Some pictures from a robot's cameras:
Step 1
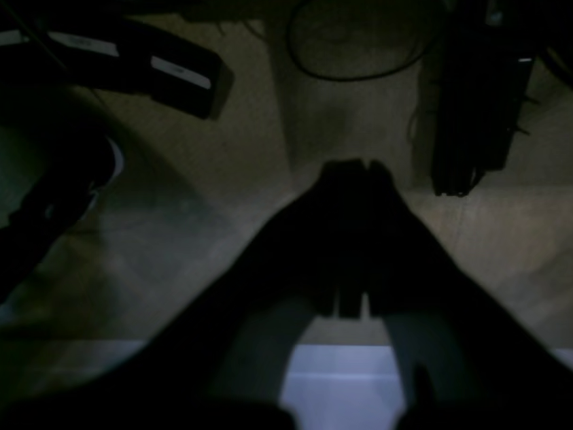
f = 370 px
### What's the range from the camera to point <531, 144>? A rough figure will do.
59 cm

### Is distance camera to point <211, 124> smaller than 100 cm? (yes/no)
yes

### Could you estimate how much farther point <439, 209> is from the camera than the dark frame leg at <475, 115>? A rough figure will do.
20 cm

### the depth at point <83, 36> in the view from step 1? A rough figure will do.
59 cm

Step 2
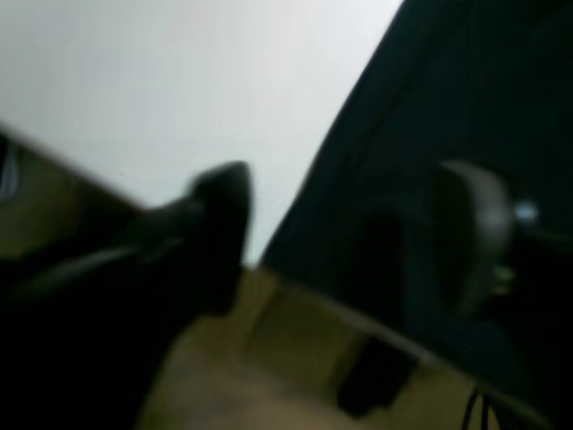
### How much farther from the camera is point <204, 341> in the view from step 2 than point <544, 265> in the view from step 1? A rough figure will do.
19 cm

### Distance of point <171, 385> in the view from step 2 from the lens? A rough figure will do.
99 cm

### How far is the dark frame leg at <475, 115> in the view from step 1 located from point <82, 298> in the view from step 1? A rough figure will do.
116 cm

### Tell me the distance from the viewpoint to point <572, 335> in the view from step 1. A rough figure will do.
94 cm

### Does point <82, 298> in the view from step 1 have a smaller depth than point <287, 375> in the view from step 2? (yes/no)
no

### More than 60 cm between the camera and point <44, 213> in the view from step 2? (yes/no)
yes

